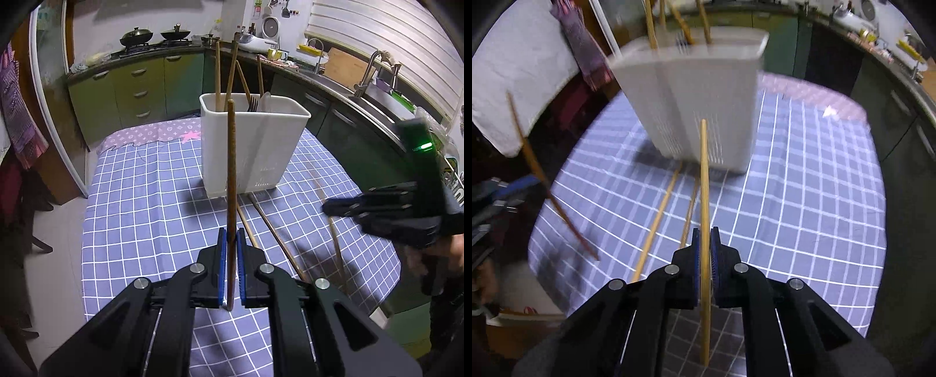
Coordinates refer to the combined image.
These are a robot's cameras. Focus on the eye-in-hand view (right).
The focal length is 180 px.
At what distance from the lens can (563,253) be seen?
213 mm

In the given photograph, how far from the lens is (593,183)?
0.863ft

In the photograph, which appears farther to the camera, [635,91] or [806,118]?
[806,118]

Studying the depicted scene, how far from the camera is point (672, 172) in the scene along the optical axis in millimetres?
243

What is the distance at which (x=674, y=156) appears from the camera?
251mm

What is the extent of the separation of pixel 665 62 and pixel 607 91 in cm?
140.7

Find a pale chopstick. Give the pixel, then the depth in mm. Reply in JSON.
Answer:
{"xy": [704, 179], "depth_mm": 143}

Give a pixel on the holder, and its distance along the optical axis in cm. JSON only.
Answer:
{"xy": [698, 102], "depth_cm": 13.8}

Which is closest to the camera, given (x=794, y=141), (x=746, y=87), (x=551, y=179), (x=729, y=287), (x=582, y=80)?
(x=729, y=287)

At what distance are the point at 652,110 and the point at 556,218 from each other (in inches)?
10.53

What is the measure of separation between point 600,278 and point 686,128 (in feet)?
0.722

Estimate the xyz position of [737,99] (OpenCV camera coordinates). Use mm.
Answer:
(26, -70, 122)

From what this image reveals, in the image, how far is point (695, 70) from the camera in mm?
106

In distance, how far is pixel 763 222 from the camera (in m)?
0.194

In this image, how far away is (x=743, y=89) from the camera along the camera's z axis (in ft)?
0.364

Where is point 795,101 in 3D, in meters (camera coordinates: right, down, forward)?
(0.177, -0.172, 0.275)

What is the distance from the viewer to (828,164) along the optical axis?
8.30 inches

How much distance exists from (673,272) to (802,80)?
5.665ft

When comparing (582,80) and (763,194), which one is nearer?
(763,194)
